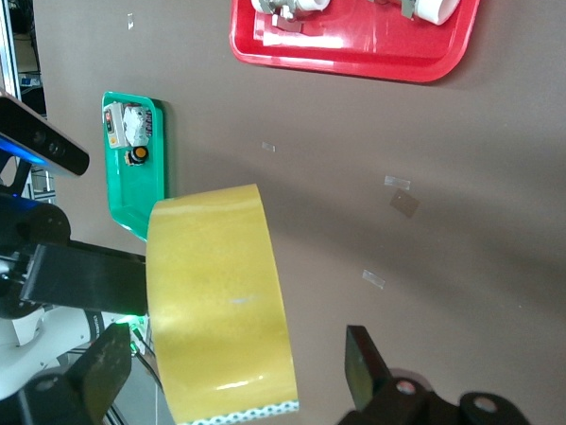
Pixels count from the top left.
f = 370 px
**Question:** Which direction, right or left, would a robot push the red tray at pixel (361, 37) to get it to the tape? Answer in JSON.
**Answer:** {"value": "left"}

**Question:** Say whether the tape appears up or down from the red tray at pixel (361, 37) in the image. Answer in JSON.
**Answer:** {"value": "down"}

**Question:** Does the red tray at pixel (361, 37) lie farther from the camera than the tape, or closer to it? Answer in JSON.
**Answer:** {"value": "farther"}

